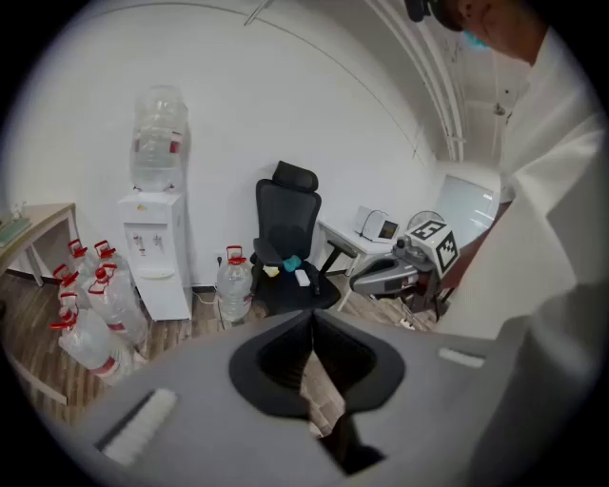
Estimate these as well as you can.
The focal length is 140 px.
Next, the distance between the surface at (x=206, y=270) and the surface at (x=215, y=287). Use centimetres. Round it. Format: JSON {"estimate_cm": 19}
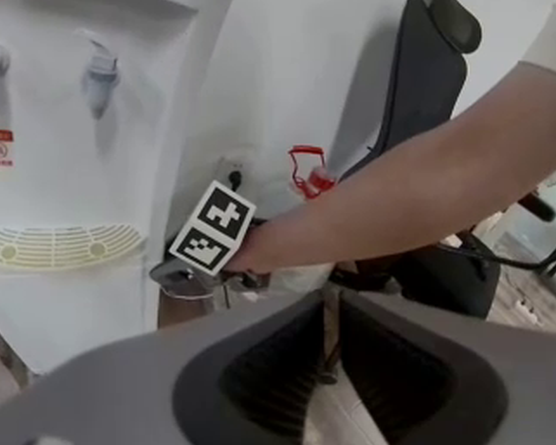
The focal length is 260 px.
Next, the distance between the surface at (x=323, y=255) and the surface at (x=407, y=45). Use centimetres. Round it. Format: JSON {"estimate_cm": 57}
